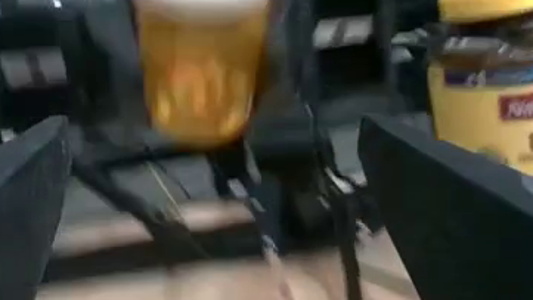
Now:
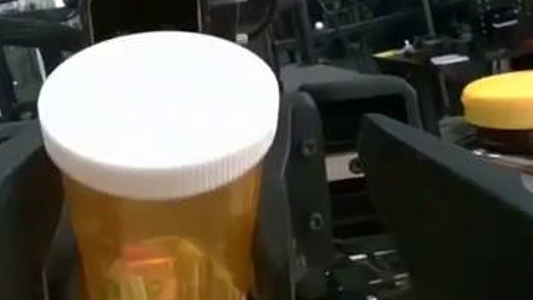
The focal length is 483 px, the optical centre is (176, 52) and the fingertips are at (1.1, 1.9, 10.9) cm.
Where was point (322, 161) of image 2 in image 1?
[317, 22]
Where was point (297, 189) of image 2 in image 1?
[296, 44]
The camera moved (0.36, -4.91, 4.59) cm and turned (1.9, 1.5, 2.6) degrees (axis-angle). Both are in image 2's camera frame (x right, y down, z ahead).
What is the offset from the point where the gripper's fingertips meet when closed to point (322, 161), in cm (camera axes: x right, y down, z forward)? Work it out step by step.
In image 1: (317, 22)
Lens distortion: small
With the camera's turn undone = (317, 22) rotated by (-1.9, -1.5, -2.6) degrees = (302, 32)
Shift in y = 32 - 161 = -129 px
Pixels from centre = 32 - 52 = -20 px
Depth = (focal length * move down - pixels from centre * move ahead) / shift = (483 * (-4.91) - (-20) * 4.59) / (-129) = (-2371.53 - (-91.8)) / (-129) = -2279.73 / (-129) = 17.7 cm
Right of the camera = (x - centre x) * depth / focal length = (322 - 176) * 17.7 / 483 = 5.4 cm
Down from the camera = (y - centre y) * depth / focal length = (161 - 52) * 17.7 / 483 = 4.0 cm
Offset = (right, down, depth) - fingertips = (5.4, 4.0, 17.7) - (1.1, 1.9, 10.9) = (4.3, 2.1, 6.8) cm
If I closed now, would that point be between the fingertips? no
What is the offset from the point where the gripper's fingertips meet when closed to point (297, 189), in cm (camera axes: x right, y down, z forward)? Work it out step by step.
In image 1: (296, 44)
Lens distortion: small
With the camera's turn undone = (296, 44) rotated by (-1.9, -1.5, -2.6) degrees = (283, 55)
Shift in y = 55 - 189 = -134 px
Pixels from centre = 55 - 52 = 3 px
Depth = (focal length * move down - pixels from centre * move ahead) / shift = (483 * (-4.91) - 3 * 4.59) / (-134) = (-2371.53 - 13.77) / (-134) = -2385.3 / (-134) = 17.8 cm
Right of the camera = (x - centre x) * depth / focal length = (297 - 176) * 17.8 / 483 = 4.5 cm
Down from the camera = (y - centre y) * depth / focal length = (189 - 52) * 17.8 / 483 = 5.0 cm
Offset = (right, down, depth) - fingertips = (4.5, 5.0, 17.8) - (1.1, 1.9, 10.9) = (3.4, 3.1, 6.9) cm
If I closed now, would that point be between the fingertips? no
